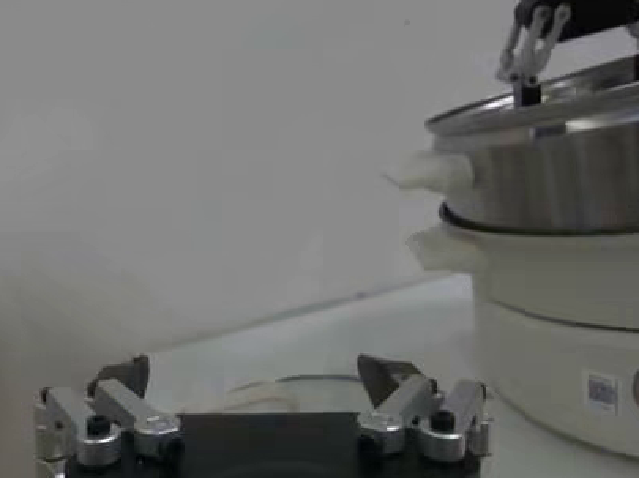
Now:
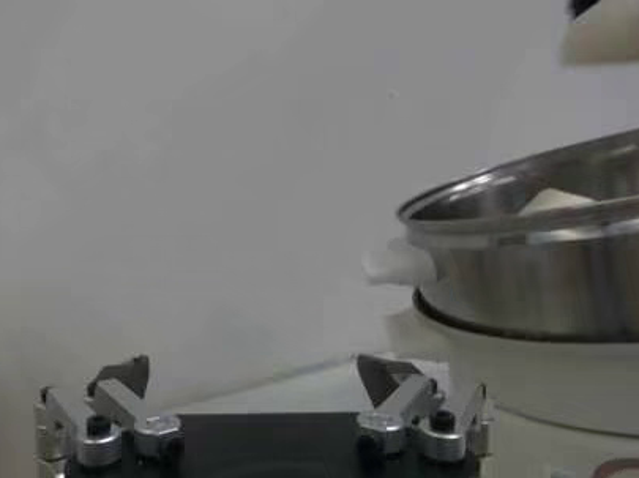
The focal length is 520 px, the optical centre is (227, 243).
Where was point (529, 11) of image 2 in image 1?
out of view
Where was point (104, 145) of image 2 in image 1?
[108, 73]
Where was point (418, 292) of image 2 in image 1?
[446, 207]
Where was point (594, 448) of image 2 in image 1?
[636, 349]
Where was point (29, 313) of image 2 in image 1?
[29, 249]
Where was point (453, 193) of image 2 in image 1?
[481, 109]
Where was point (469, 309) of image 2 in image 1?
[508, 212]
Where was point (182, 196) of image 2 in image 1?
[189, 127]
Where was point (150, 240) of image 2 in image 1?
[155, 174]
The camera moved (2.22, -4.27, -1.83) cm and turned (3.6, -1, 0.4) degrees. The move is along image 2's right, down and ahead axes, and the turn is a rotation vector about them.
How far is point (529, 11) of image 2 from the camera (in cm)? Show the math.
Same point in image 1: out of view, so can't triangulate
Estimated depth ≈ 62.8 cm
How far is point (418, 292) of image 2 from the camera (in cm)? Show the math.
Same point in image 1: (446, 207)
Lens distortion: small
Corrected for the turn = (446, 207) rotated by (-3.6, 1, -0.4) degrees = (456, 238)
Disparity in y = 238 - 292 = -54 px
Pixels from centre = 238 - 243 = -5 px
Depth = (focal length × move down - pixels from centre × move ahead) / disparity = (520 × (-4.27) - (-5) × (-1.83)) / (-54) = (-2220.4 - 9.15) / (-54) = -2229.55 / (-54) = 41.3 cm
